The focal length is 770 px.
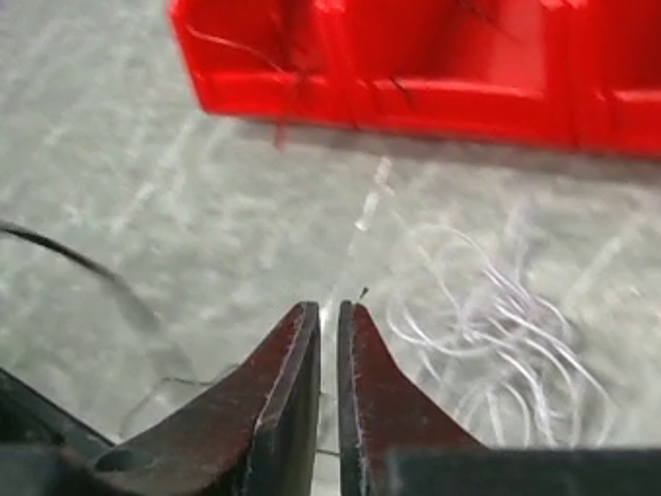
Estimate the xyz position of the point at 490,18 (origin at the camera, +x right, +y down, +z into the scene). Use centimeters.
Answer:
(8.7, -12.4, 40.7)

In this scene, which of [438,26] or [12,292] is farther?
[12,292]

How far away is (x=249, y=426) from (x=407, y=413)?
0.061 feet

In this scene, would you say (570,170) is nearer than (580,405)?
No

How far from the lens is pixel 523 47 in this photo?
389mm

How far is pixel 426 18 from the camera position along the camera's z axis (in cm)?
41.2

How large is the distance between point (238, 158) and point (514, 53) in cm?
18.6

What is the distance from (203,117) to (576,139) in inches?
10.82

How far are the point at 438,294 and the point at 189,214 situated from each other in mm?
191

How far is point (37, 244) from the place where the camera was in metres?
0.577

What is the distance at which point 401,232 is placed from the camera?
15.80 inches

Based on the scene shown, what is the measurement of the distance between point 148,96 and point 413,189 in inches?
9.76

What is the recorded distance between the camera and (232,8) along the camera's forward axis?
0.463 m

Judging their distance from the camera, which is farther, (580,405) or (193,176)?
(193,176)

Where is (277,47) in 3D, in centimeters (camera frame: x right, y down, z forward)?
(-3.4, -12.9, 48.9)

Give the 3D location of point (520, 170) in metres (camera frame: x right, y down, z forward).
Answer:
(0.094, -0.038, 0.373)

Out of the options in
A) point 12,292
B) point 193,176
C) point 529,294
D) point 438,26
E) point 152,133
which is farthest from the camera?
point 12,292

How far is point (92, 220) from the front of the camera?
0.550m

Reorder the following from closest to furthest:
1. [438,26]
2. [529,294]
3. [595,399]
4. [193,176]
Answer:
[595,399] → [529,294] → [438,26] → [193,176]

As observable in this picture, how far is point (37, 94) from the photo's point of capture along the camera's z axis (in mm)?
647

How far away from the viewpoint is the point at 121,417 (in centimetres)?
47.4

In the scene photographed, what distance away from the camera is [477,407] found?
13.76 inches

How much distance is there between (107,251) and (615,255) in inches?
13.43
